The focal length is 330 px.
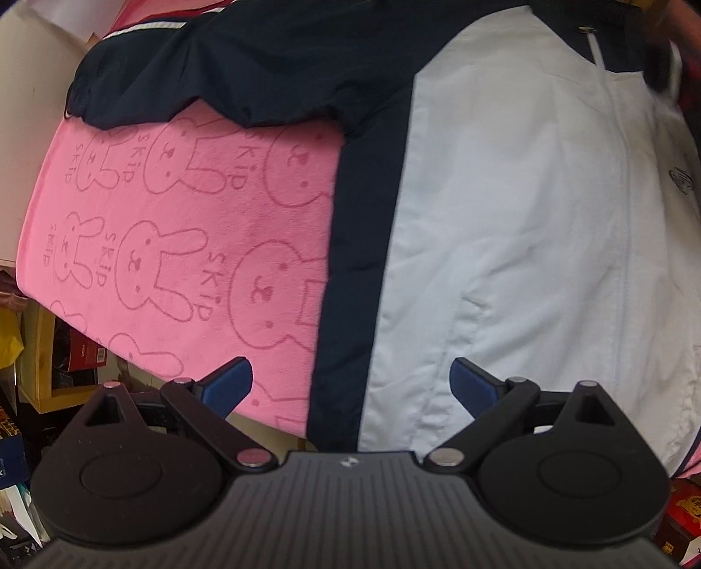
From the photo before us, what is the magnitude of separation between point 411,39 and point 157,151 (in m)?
0.249

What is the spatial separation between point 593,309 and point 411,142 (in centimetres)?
18.5

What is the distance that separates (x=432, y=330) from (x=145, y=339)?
233mm

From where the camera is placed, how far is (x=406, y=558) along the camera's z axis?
0.118ft

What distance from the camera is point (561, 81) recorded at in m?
0.210

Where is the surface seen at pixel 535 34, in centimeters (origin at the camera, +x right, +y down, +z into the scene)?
(17.9, -25.2, 21.1)

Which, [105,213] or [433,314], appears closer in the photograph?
[433,314]

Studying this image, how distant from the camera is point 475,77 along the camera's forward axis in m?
0.215

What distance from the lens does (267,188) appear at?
233 millimetres

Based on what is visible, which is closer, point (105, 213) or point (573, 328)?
point (573, 328)

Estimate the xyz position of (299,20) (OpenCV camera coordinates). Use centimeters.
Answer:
(-5.2, -25.3, 22.9)

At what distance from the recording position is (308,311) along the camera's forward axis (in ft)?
0.737

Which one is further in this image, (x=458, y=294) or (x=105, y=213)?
(x=105, y=213)

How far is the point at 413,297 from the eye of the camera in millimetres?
205

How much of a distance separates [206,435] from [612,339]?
0.269 m

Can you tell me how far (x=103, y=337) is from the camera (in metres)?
0.244

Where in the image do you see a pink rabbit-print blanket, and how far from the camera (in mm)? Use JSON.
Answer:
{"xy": [184, 228], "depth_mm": 238}

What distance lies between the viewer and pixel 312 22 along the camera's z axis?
0.227 meters
